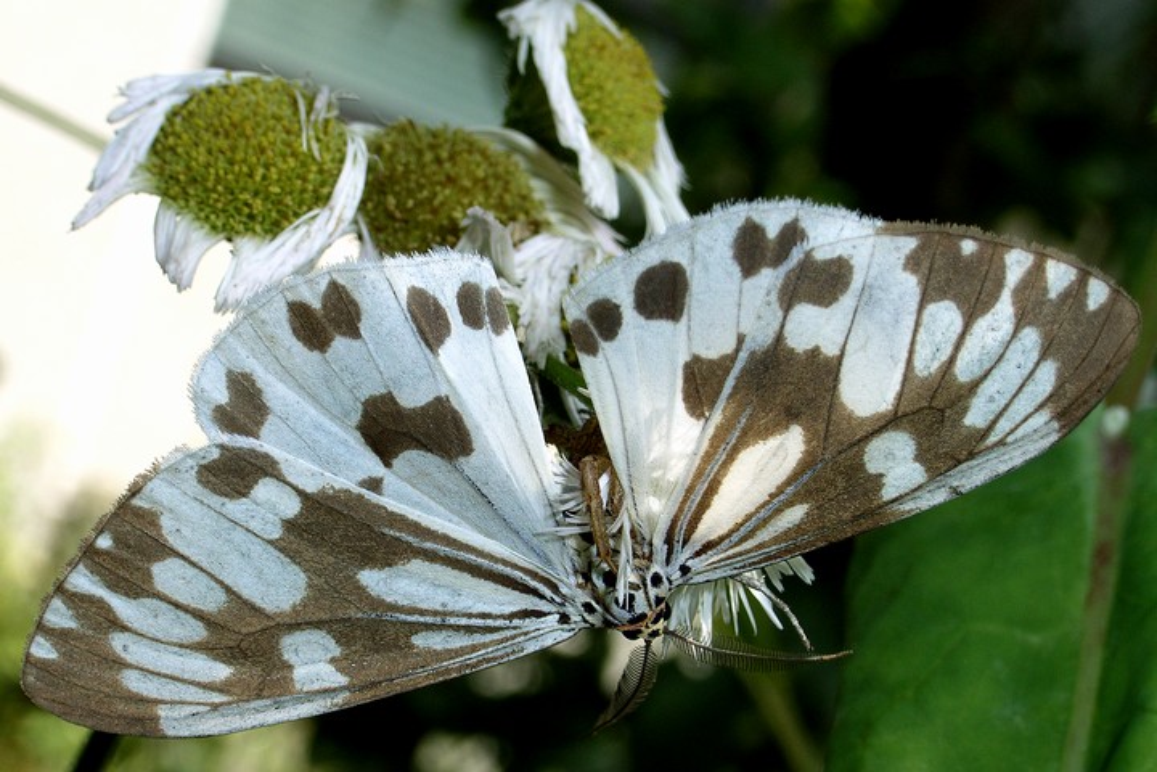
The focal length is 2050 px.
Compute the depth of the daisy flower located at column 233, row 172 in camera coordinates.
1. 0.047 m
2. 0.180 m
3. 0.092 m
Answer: 3
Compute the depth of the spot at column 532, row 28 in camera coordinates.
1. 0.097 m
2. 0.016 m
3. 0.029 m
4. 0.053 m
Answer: 1
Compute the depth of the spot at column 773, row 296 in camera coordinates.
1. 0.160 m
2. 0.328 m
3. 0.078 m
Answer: 3
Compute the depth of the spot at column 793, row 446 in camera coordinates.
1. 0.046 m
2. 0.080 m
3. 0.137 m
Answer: 2
